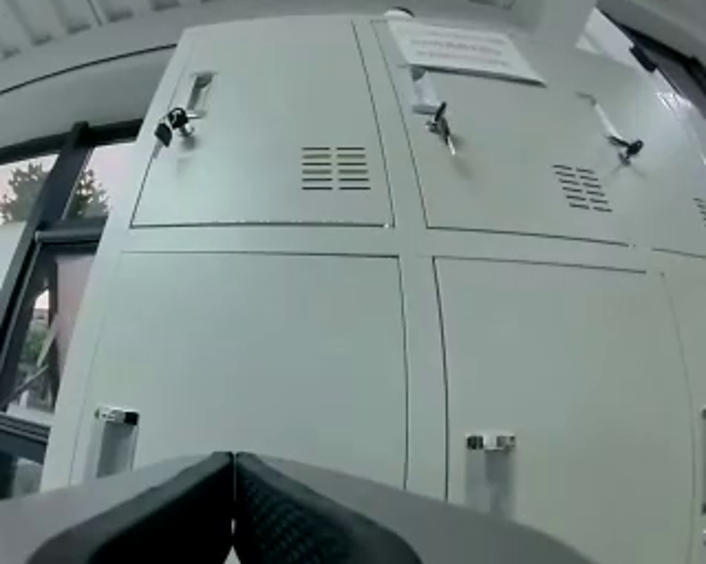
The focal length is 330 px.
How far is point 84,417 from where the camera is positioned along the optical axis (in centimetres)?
19.5

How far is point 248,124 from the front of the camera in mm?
347

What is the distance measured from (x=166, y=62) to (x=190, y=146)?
1.203m

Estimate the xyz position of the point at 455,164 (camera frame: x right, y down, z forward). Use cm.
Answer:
(11.0, -12.1, 35.1)

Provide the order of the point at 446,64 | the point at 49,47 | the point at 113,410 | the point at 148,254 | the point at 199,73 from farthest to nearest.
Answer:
the point at 49,47 → the point at 446,64 → the point at 199,73 → the point at 148,254 → the point at 113,410

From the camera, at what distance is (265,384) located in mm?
233

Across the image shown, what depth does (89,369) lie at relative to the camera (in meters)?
0.212

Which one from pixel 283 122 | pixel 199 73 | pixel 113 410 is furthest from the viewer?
pixel 199 73

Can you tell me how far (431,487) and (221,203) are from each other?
0.971 ft

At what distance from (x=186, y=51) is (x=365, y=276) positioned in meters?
0.460

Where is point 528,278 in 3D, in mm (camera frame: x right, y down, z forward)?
(158, -3, 304)

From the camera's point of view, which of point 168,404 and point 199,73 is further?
point 199,73

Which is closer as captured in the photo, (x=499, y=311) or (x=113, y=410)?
(x=113, y=410)

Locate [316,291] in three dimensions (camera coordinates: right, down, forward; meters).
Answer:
(-0.029, 0.008, 0.271)

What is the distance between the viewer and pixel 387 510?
7.5 centimetres

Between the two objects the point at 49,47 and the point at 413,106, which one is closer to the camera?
the point at 413,106

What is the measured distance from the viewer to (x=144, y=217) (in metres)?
0.281

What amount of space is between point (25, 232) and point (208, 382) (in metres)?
1.408

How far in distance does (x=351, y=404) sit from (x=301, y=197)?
0.622ft

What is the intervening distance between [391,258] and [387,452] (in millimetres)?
153

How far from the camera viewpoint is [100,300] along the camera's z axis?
0.779 ft

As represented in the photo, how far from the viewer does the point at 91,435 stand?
19.0 cm

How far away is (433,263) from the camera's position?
29.8 centimetres
